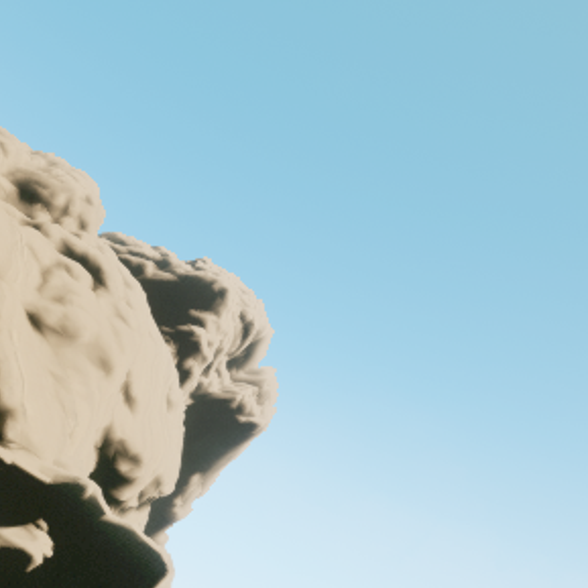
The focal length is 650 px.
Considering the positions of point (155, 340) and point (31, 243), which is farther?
point (155, 340)

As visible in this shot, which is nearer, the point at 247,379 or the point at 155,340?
the point at 155,340

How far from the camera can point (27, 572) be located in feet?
53.4

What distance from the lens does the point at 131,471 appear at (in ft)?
97.3

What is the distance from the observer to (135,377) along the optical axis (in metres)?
30.9

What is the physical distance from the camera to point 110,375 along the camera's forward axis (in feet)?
89.5

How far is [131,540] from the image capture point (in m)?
18.4

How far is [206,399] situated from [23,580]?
144 feet

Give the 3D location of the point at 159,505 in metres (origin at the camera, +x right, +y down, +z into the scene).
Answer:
(-14.07, 21.66, 64.05)

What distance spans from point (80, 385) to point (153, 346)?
9236 mm

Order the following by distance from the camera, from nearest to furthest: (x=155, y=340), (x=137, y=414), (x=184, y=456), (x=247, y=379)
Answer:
1. (x=137, y=414)
2. (x=155, y=340)
3. (x=184, y=456)
4. (x=247, y=379)

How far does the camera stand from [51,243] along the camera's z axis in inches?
1335

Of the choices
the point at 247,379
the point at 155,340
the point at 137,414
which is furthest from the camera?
the point at 247,379

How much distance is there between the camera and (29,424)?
2062 cm

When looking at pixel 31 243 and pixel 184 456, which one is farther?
pixel 184 456

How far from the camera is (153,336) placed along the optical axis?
34.7 metres

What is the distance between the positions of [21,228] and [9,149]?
10892 millimetres

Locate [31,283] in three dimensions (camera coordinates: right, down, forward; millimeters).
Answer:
(-12211, -441, 28412)

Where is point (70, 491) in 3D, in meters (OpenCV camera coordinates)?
(-6.97, 6.09, 18.92)

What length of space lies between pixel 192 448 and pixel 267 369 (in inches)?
542

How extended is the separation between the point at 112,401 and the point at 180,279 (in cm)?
2740

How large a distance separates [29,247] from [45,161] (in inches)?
586

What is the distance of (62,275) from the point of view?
30957 millimetres
